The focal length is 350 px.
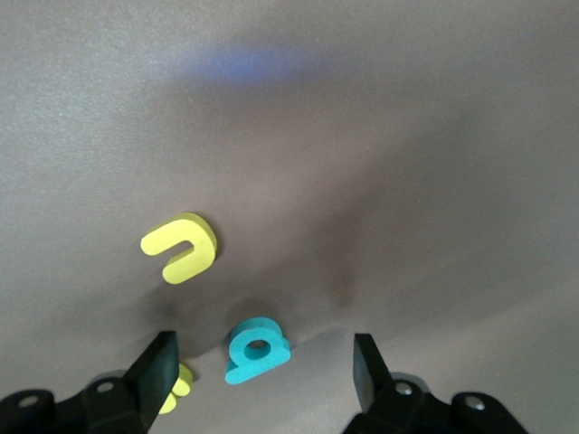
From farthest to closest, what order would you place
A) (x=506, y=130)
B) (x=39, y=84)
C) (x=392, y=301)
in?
(x=392, y=301)
(x=506, y=130)
(x=39, y=84)

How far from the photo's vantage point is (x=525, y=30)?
125mm

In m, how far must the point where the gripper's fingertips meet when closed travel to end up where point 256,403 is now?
0.033

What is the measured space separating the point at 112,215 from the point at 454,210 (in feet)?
0.451

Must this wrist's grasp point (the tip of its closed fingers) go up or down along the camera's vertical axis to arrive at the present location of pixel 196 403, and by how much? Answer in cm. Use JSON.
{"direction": "down", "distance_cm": 3.0}

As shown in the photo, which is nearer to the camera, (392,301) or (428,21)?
(428,21)

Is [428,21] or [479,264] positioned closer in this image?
[428,21]

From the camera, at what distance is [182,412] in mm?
168

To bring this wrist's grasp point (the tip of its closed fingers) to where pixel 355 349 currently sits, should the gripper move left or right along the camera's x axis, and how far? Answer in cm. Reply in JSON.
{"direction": "right", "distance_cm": 3.7}

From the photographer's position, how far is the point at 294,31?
4.65 inches

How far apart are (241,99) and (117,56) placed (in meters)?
0.043

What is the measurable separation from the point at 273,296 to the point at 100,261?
71 millimetres

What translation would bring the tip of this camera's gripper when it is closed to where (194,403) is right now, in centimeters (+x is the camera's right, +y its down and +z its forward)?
(-3.6, 3.0, 0.3)

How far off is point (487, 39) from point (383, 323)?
0.123 m

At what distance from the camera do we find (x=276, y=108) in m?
0.126

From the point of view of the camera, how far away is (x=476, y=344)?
172mm

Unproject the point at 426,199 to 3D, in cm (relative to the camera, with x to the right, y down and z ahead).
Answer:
(5.5, -0.8, 14.4)

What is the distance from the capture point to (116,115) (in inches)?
4.78

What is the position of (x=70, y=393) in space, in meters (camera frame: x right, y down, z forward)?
(-0.101, 0.080, 0.158)

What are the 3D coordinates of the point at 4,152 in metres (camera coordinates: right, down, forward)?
(-0.101, -0.023, 0.122)

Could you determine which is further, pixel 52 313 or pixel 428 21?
pixel 52 313

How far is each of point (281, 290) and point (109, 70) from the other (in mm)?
105

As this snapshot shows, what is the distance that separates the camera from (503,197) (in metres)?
0.147

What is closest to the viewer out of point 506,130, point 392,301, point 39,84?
point 39,84

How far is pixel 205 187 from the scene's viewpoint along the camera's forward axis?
13.3 cm

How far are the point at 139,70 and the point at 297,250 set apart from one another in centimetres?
8.8

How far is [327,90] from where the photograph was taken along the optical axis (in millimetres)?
126
